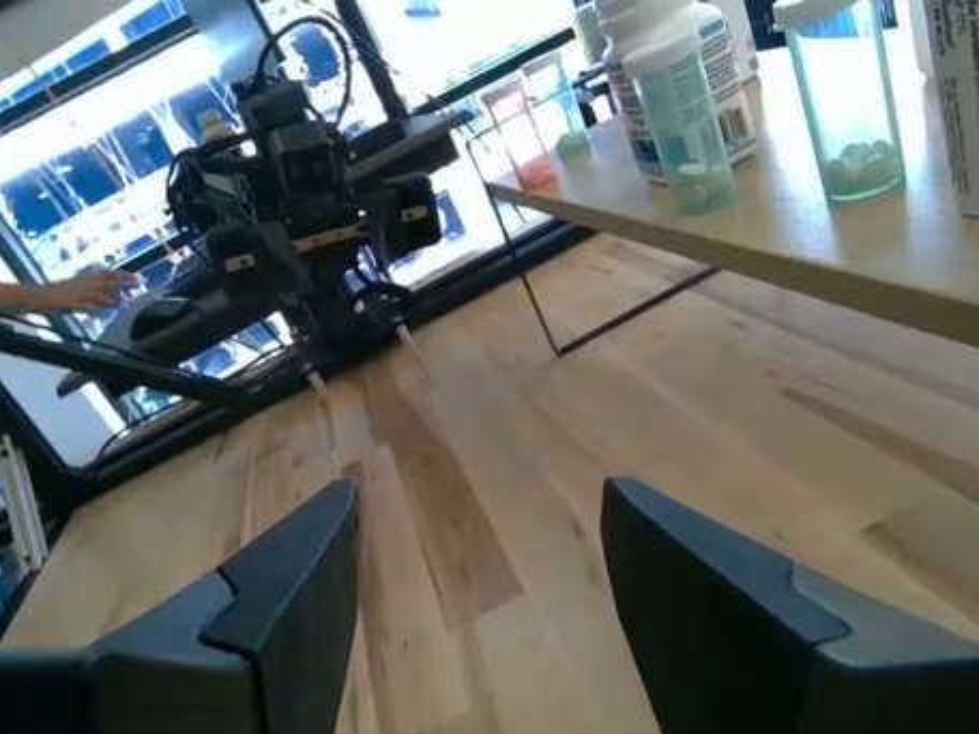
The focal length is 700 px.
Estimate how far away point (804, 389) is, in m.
0.381
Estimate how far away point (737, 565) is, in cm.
7.5
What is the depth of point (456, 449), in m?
0.499
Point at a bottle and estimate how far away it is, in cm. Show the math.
Pixel: (662, 65)
Endpoints: (659, 42), (715, 209)
Apparent span = √((715 − 659)² + (209 − 42)²) = 176 px
True span ≈ 6.9 cm
Distance = focal length × true span ÷ apparent span = 700 × 6.9 ÷ 176 = 27.4 cm
